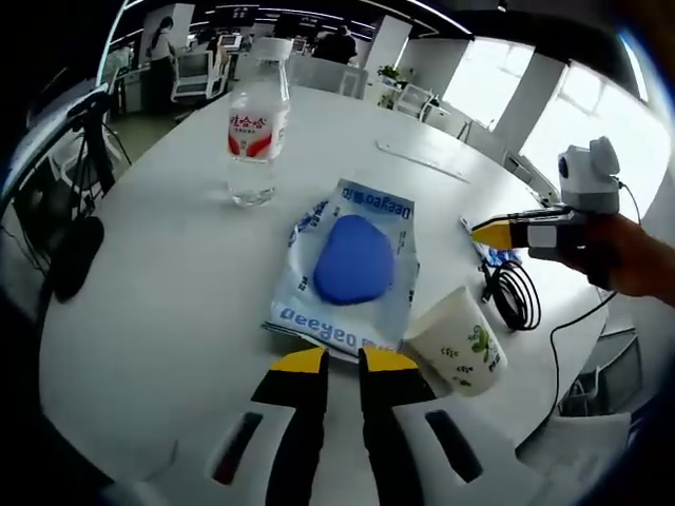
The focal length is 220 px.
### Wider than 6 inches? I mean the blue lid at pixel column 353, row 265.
No

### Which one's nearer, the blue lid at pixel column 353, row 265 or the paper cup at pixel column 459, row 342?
paper cup

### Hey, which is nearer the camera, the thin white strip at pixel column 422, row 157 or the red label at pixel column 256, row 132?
red label

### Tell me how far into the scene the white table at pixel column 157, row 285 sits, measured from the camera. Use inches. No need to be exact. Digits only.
5

